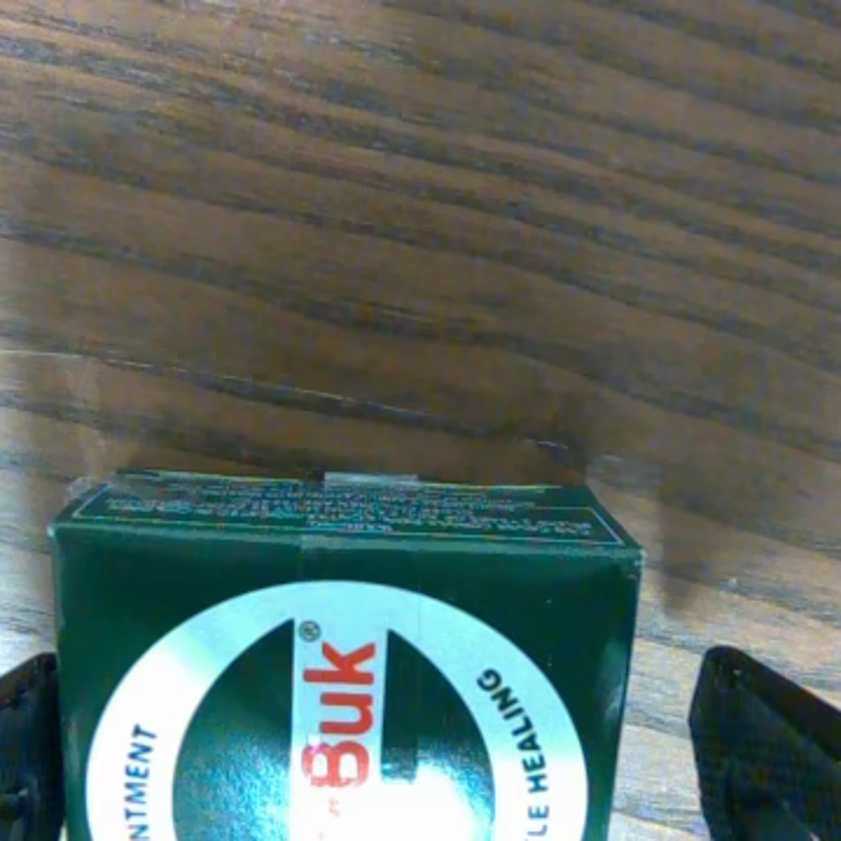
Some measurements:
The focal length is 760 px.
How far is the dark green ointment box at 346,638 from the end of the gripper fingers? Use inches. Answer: Approx. 0.8 in
